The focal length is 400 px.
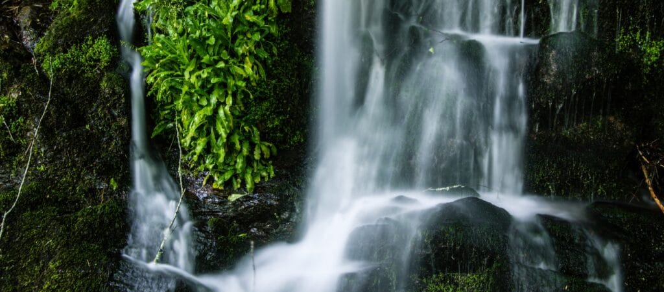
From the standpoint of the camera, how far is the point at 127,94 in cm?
508

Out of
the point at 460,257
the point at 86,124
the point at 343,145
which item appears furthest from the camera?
the point at 343,145

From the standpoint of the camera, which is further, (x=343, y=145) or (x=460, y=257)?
(x=343, y=145)

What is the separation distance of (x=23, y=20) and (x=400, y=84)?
5207 millimetres

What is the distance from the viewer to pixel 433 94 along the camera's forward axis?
5.99 m

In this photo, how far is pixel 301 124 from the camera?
5520 millimetres

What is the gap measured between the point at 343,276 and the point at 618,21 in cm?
528

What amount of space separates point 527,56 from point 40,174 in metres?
6.57

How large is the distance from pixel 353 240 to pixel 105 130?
3.34 meters

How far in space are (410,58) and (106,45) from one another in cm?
424

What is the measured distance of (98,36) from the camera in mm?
5199

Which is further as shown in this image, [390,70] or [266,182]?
[390,70]

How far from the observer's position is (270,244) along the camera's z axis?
511 cm

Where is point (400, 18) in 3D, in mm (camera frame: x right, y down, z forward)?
(1114, -2075, 6570)

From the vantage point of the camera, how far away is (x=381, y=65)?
6215 millimetres

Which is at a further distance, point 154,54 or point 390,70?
point 390,70

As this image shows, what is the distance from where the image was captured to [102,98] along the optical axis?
16.5 ft

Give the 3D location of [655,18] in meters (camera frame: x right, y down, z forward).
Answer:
(4.47, -1.76, 5.57)

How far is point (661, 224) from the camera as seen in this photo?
4543 millimetres

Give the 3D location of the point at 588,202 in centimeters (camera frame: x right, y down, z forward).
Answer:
(355, 79, 558)

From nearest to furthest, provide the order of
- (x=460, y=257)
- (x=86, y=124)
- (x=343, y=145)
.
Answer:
(x=460, y=257), (x=86, y=124), (x=343, y=145)

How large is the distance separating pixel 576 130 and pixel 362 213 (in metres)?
3.24

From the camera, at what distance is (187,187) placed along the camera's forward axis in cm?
517
